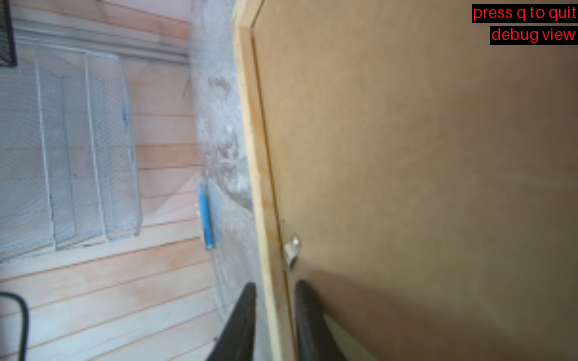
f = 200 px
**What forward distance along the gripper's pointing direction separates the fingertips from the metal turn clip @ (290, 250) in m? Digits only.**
0.011

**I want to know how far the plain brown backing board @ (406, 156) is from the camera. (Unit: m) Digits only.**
0.049

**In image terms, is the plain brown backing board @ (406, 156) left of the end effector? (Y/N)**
N

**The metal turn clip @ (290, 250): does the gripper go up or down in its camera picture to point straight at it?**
up

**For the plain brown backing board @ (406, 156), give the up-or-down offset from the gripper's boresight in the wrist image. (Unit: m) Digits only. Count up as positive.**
+0.070

